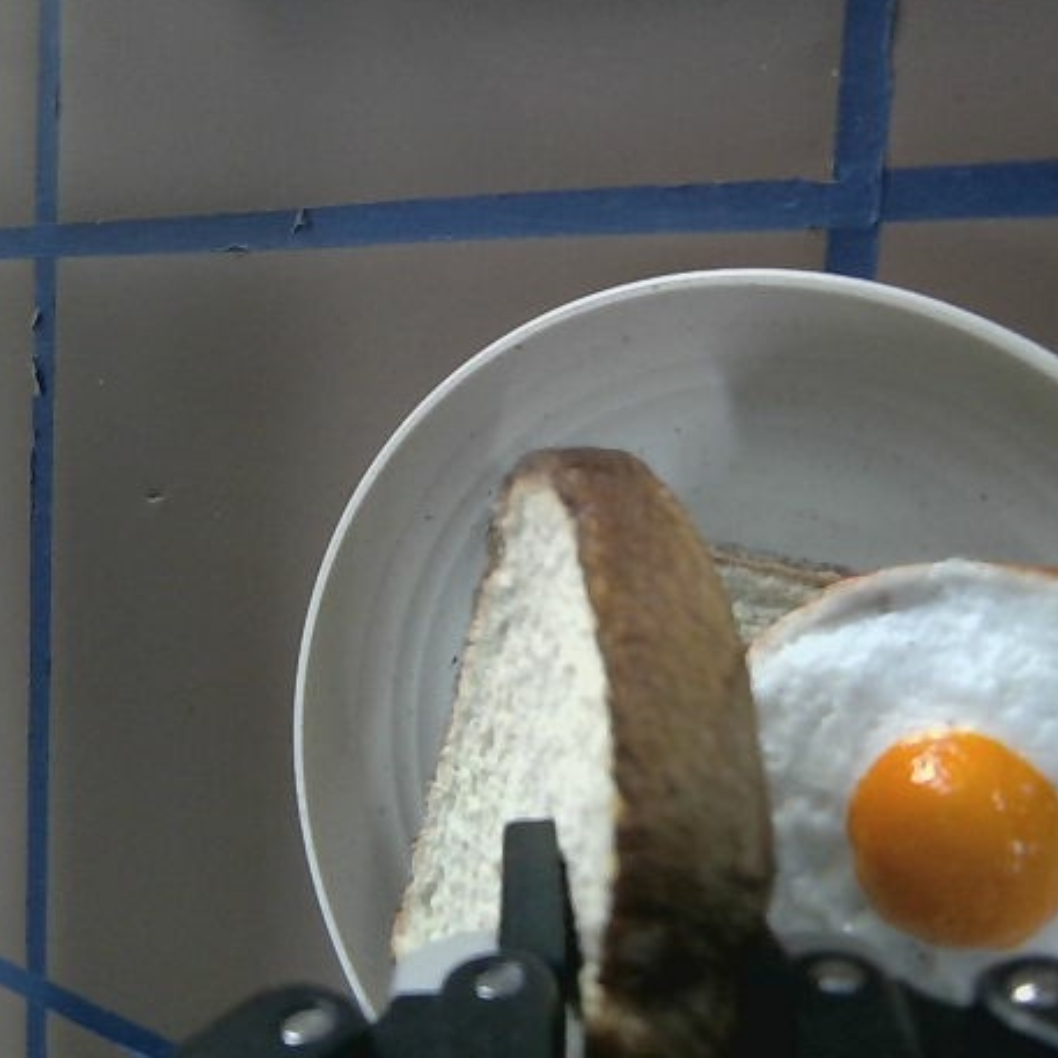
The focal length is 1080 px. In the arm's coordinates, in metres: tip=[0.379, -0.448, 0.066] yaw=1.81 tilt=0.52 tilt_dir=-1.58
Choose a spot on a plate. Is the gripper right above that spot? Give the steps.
Plate: pixel (836, 420)
Spot straight below the gripper: (757, 781)
Offset right in the image ≈ 0.022 m
Offset up in the image ≈ 0.072 m
Image right, in the arm's axes = (cos(yaw), sin(yaw)) = (cos(1.81), sin(1.81)) = (-0.237, 0.972)
Image up, in the arm's axes = (-sin(yaw), cos(yaw)) = (-0.972, -0.237)
Move = offset right * image right + offset up * image up = 0.022 * (-0.237, 0.972) + 0.072 * (-0.972, -0.237) = (-0.075, 0.004) m
Target = tip + move = (0.379, -0.448) + (-0.075, 0.004) = (0.304, -0.444) m
Distance to move = sqrt((-0.075)^2 + 0.004^2) = 0.075 m
Lined up (within 0.02 m)? 0.075 >= 0.02, so no
